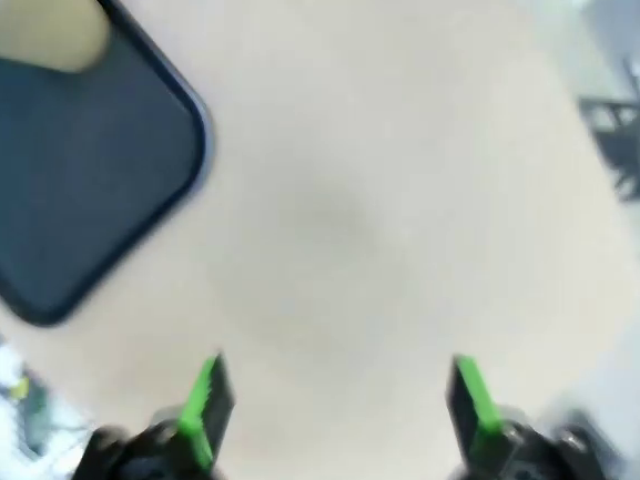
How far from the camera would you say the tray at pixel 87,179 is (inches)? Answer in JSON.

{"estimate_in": 11.4}

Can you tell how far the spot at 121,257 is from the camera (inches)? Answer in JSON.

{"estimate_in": 12.0}

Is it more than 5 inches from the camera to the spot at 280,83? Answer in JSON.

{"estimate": true}

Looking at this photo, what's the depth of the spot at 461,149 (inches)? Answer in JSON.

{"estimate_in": 12.6}

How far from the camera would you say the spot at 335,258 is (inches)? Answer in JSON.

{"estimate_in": 13.0}

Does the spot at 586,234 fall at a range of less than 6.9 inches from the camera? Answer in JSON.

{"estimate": false}

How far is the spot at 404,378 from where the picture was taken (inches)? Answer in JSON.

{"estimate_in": 14.3}

